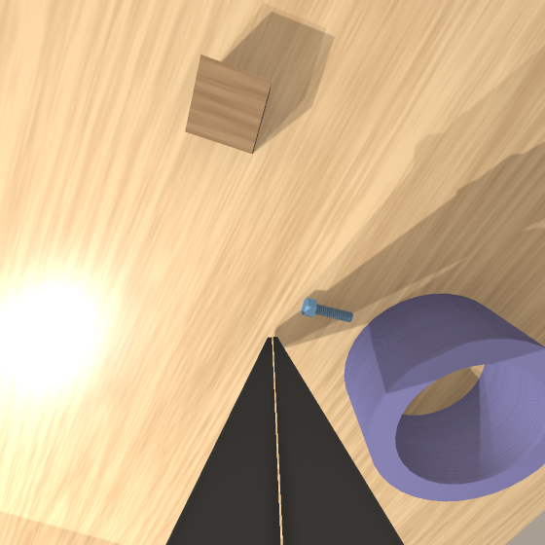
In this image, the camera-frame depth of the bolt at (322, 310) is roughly 0.178 meters.
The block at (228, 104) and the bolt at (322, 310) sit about 0.111 meters from each other.
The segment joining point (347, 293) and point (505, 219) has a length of 0.091 meters.
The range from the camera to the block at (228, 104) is 0.123 meters.
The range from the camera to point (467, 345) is 0.140 meters.
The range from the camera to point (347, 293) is 0.183 meters.
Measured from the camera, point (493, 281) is 0.184 meters away.
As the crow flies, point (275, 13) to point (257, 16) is 0.008 meters.
